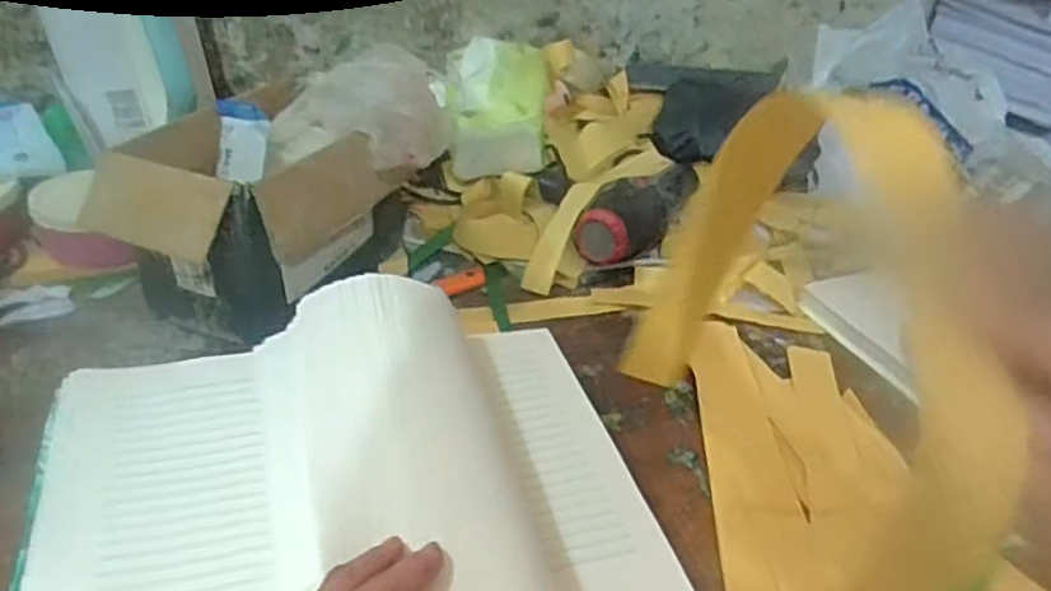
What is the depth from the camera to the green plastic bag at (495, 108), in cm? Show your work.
Edge pixels: (478, 36), (478, 178)
Real span across the view ≈ 16.8 cm
Apparent span = 178 − 36 = 142 px
Focal length ≈ 780 px
Depth = focal length × real span ÷ apparent span = 780 × 16.8 ÷ 142 = 92.3 cm
